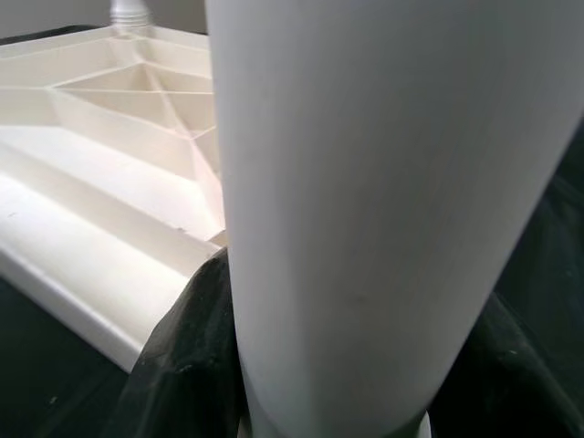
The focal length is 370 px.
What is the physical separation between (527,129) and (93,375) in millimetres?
159

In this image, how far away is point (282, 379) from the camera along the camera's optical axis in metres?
0.06

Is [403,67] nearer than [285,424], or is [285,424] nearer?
[403,67]

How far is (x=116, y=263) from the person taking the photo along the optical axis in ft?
0.54

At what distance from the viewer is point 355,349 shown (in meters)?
0.05

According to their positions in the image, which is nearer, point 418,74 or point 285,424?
point 418,74

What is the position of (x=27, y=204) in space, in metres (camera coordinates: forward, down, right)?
(0.191, -0.006, -0.138)

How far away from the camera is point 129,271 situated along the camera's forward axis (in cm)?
16.1

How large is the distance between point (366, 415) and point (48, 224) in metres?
0.18

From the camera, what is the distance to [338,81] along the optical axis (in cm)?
4.1

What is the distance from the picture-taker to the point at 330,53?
4.0cm

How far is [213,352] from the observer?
5.6cm

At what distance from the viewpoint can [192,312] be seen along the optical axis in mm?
61

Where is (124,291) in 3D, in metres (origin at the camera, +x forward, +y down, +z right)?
(0.151, 0.032, -0.069)

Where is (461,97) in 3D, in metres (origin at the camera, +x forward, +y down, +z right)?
(0.040, -0.013, 0.019)

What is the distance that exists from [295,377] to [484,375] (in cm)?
3.0

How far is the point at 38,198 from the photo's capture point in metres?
0.20

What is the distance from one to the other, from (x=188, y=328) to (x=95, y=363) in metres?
0.11
